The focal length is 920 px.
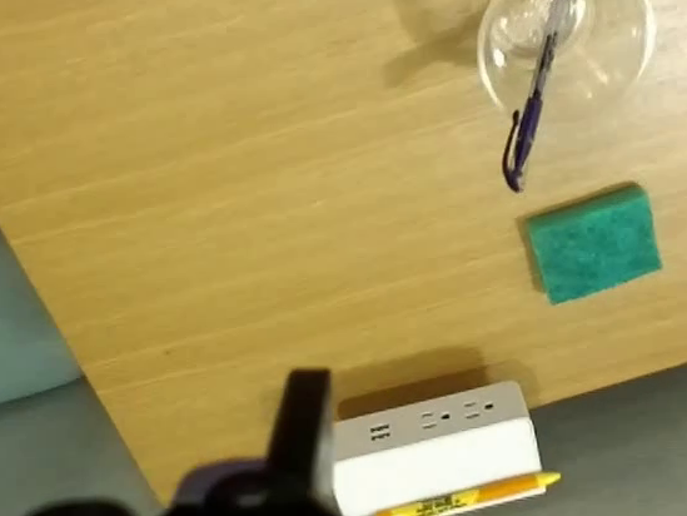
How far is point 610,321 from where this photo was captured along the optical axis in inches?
26.02

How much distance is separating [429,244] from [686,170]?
17.9 cm

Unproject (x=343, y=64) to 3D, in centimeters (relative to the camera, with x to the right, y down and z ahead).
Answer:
(0.1, -11.5, 55.6)

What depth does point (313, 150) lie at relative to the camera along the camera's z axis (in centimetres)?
58.1

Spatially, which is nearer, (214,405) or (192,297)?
(192,297)

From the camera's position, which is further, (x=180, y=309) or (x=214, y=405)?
(x=214, y=405)

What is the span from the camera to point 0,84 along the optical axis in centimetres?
55.4

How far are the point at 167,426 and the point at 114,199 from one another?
0.607 ft

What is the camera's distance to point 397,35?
0.549 meters

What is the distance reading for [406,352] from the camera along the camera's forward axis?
0.663 meters

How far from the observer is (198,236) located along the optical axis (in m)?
0.606

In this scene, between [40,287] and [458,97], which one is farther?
[40,287]

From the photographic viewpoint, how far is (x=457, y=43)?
0.554 metres

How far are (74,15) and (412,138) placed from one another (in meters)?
0.209

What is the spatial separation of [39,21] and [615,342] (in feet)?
1.452

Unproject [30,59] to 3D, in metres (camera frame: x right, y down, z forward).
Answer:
(-0.179, -0.113, 0.548)

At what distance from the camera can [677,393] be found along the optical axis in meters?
0.732
